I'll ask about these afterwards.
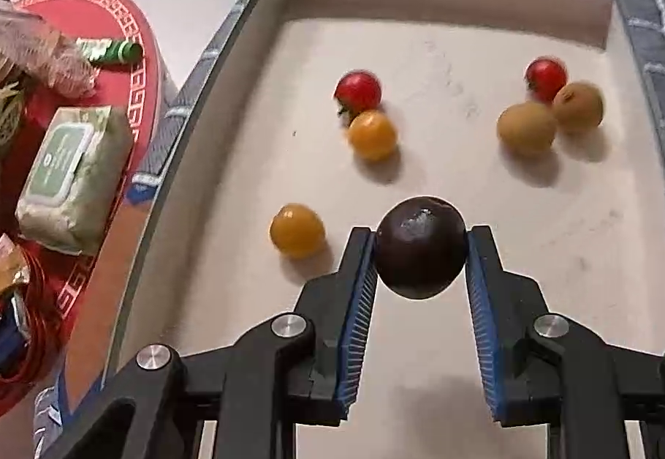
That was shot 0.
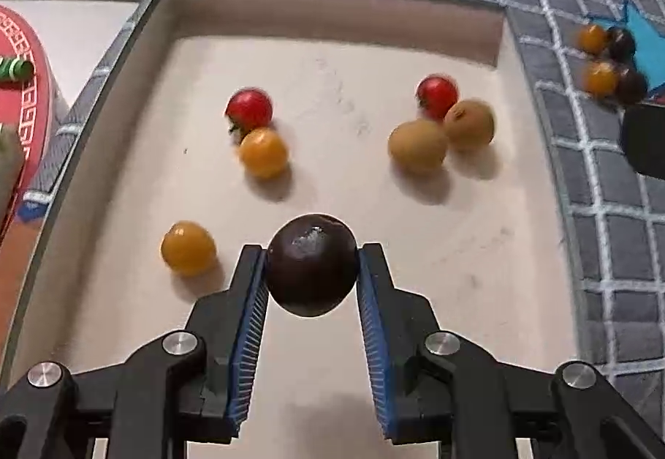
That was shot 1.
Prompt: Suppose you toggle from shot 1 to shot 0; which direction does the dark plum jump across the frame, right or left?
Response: right

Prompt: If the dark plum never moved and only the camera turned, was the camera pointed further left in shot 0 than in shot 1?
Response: yes

